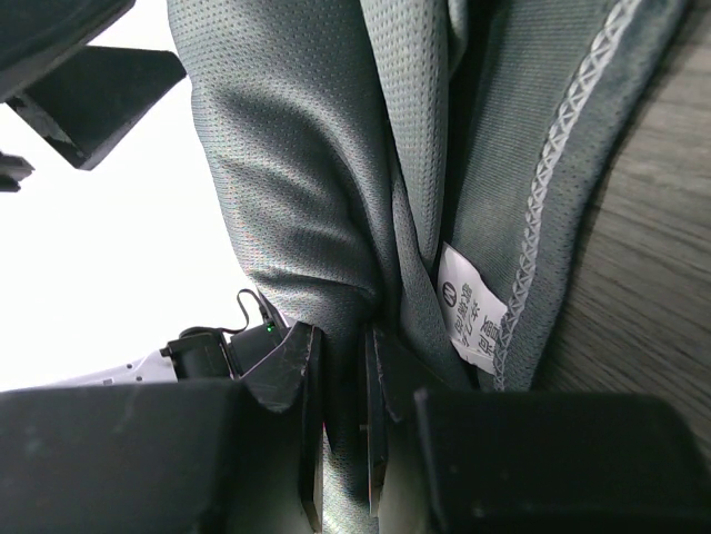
Q1. depth of pixel [130, 141]
Measure in meters. Round it. Digits only.
A1. 0.65

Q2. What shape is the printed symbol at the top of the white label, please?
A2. The printed symbol is a circle with a mark inside it.

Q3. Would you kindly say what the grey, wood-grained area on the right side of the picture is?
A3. It is a surface with a grey wood-grain look, such as a tabletop.

Q4. Distance from the grey-green t-shirt at [300, 168] to pixel [310, 289] (meters)? Round it. Digits only.
A4. 0.03

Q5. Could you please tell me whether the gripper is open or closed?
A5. Mostly closed, pinching fabric.

Q6. Camera distance of pixel [439, 152] (meters)? Round it. Digits only.
A6. 0.10

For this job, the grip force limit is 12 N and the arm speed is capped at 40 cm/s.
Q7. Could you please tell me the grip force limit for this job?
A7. The grip force limit for this job is 12 N.

Q8. Out of the grey-green t-shirt at [300, 168] and pixel [316, 505], which is closer in?
A8. pixel [316, 505]

